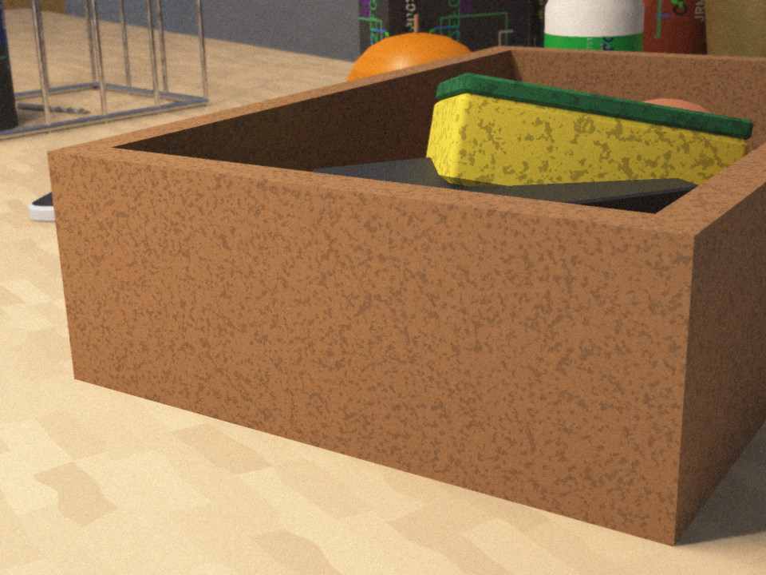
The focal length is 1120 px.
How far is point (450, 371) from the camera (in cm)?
28.1
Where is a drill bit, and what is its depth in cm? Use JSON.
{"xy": [54, 109], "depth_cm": 87.3}
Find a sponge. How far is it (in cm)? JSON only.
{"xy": [572, 136], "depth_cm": 34.7}
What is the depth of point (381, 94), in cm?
46.7
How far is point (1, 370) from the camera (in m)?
0.373
